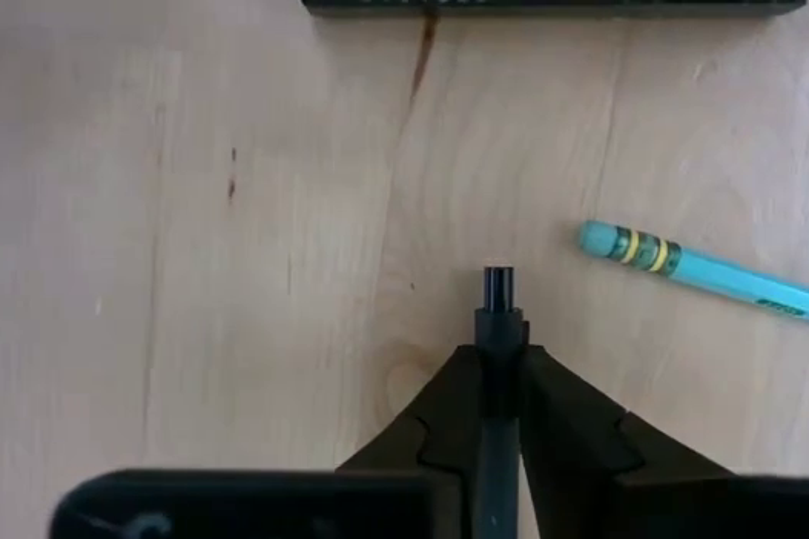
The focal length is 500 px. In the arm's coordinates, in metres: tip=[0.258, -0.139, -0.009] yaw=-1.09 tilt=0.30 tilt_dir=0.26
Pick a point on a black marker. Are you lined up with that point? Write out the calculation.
Black marker: pixel (498, 301)
Spot straight below the gripper: (482, 365)
Error right in the image ≈ 0.002 m
Error up in the image ≈ 0.015 m
Image right, in the arm's axes = (cos(yaw), sin(yaw)) = (cos(-1.09), sin(-1.09)) = (0.462, -0.887)
Image up, in the arm's axes = (-sin(yaw), cos(yaw)) = (0.887, 0.462)
Move = error right * image right + error up * image up = 0.002 * (0.462, -0.887) + 0.015 * (0.887, 0.462) = (0.014, 0.005) m
Target = tip + move = (0.258, -0.139) + (0.014, 0.005) = (0.272, -0.134) m
Length of the move = sqrt(0.014^2 + 0.005^2) = 0.015 m
Lined up (within 0.02 m)? 0.015 < 0.02, so yes
